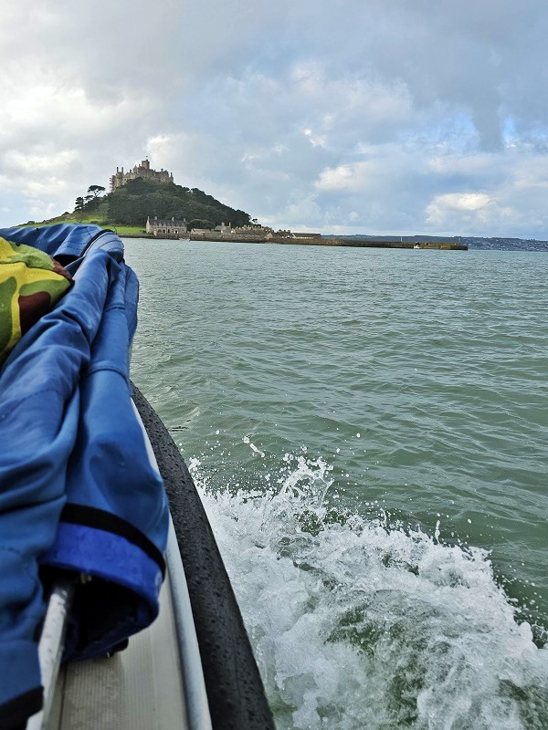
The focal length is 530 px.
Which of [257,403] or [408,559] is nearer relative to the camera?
[408,559]

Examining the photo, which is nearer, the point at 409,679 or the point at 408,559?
the point at 409,679

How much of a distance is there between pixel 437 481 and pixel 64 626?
511 centimetres

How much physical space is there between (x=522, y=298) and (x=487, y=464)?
69.5ft

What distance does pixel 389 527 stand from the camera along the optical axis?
187 inches

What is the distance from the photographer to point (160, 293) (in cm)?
2508

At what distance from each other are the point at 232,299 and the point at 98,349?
2083 cm

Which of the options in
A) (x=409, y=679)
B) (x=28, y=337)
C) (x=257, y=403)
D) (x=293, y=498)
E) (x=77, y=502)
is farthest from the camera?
(x=257, y=403)

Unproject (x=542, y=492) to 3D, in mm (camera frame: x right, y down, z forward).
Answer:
(2770, 1312, 5477)

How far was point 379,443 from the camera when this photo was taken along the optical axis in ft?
21.7

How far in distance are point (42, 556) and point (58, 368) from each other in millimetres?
610

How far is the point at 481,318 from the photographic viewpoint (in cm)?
1767

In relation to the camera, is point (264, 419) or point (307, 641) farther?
point (264, 419)

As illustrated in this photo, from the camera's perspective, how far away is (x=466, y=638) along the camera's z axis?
3.37m

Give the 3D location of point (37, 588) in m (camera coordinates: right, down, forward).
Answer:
(-0.49, 0.46, 1.10)

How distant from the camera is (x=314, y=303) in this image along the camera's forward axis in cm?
2119

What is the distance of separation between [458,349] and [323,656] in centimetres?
1035

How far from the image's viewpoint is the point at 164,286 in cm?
2861

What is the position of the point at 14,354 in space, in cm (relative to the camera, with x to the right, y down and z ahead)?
(-91, -4, 185)

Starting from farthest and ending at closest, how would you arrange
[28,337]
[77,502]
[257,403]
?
[257,403], [28,337], [77,502]

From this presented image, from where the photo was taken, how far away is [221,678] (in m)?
1.67

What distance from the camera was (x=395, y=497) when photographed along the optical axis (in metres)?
5.33

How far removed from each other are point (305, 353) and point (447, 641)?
28.6 feet
